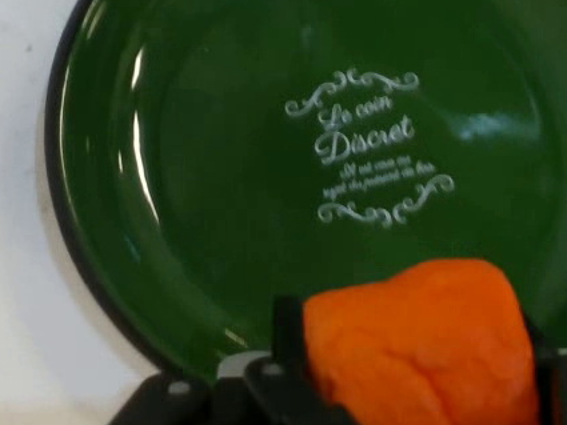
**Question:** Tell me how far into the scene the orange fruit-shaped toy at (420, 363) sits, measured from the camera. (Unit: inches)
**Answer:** approximately 5.8 in

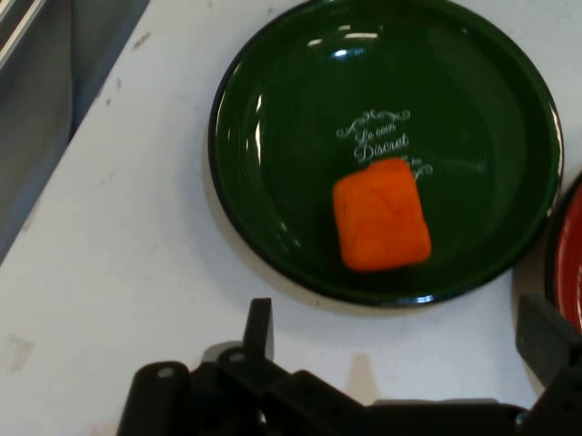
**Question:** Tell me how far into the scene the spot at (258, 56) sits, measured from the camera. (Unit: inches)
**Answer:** approximately 15.2 in

